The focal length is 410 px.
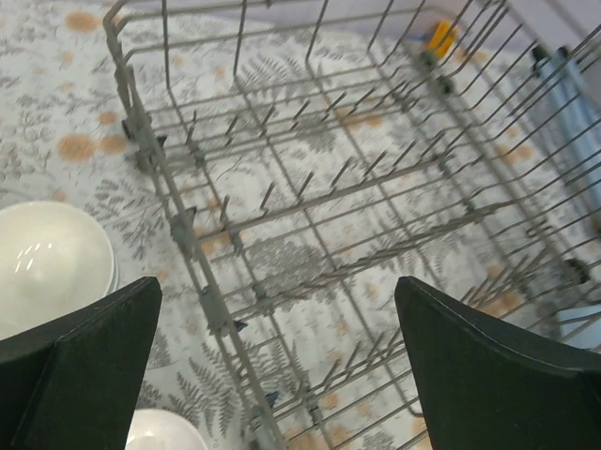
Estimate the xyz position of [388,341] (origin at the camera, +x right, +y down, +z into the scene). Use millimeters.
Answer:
(100, 134, 465)

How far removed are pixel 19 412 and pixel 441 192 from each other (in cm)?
57.3

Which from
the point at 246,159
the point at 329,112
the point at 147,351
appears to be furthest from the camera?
the point at 329,112

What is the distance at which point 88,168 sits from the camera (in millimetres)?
453

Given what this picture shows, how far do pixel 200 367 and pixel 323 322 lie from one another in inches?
5.56

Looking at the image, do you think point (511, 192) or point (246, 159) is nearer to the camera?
point (246, 159)

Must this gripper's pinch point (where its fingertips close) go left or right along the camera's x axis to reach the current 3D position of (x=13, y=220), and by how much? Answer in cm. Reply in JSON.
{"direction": "left", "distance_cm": 23.3}

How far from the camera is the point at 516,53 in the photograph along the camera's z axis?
76.8 cm

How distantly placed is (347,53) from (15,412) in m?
0.666

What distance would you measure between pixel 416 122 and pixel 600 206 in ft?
0.914

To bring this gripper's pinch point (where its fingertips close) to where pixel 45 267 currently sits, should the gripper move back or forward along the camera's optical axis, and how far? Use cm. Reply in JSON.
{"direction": "forward", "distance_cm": 19.7}

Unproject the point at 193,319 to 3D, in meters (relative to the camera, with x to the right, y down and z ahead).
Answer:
(-0.112, 0.099, 0.417)

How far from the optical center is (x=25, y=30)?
0.507 m

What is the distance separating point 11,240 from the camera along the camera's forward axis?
0.328 m

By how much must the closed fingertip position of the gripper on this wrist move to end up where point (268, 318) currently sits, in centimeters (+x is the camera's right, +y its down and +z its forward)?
(-2.8, 8.2, 29.0)

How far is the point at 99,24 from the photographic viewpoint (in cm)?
54.1

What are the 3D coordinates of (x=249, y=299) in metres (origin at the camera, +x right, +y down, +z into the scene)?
(-0.057, 0.082, 0.442)

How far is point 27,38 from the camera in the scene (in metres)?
0.502

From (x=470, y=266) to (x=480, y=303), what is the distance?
1.92 inches

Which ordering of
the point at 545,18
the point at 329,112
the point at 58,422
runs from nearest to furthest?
the point at 58,422
the point at 329,112
the point at 545,18

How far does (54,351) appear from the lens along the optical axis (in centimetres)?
7.8

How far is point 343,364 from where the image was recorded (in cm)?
44.1

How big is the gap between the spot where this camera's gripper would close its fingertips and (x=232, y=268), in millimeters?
311

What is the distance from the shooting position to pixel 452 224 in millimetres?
550

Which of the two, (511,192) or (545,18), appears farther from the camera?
(545,18)

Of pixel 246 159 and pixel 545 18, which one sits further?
pixel 545 18

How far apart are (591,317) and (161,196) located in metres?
0.495
